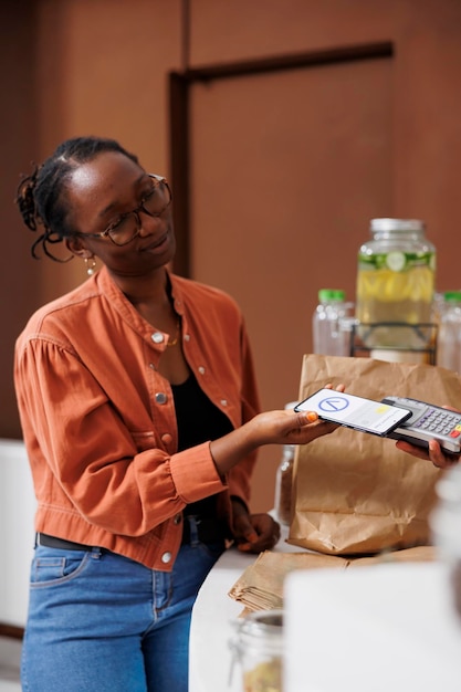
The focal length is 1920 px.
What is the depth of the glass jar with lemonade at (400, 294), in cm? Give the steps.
Edges: (399, 218), (391, 352)
Physical size ≈ 24.0 cm
Size in the image = √((399 − 391)² + (352 − 218)²) = 134 px
Depth = focal length × physical size / size in the image = 1920 × 24.0 / 134 = 343.9 cm
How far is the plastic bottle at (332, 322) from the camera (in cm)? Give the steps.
Edges: (330, 288), (330, 355)
Physical size ≈ 12.7 cm
Size in the image = 355 − 288 = 67 px
Depth = focal length × physical size / size in the image = 1920 × 12.7 / 67 = 363.9 cm
